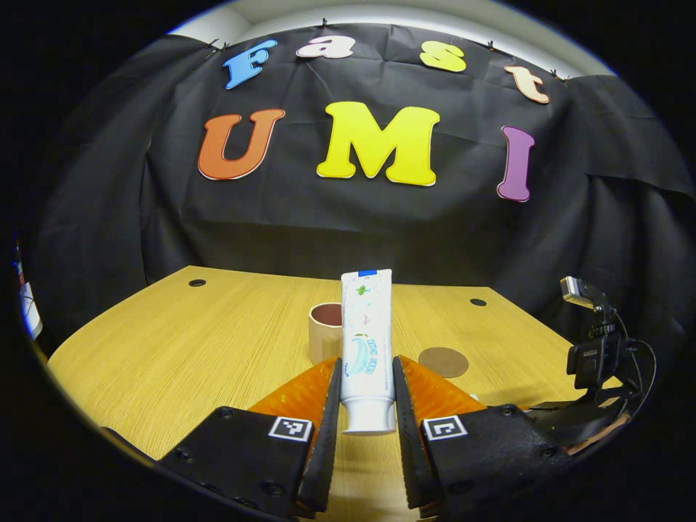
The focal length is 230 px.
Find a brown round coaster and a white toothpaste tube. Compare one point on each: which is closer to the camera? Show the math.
Brown round coaster: at (443, 361), depth ≈ 34.6 cm
White toothpaste tube: at (366, 340), depth ≈ 13.8 cm
Depths: 13.8 < 34.6
Answer: white toothpaste tube
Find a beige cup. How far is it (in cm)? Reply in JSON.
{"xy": [325, 332], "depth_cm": 27.7}
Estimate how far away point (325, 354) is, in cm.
28.7
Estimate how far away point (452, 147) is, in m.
0.580
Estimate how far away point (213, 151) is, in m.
0.517
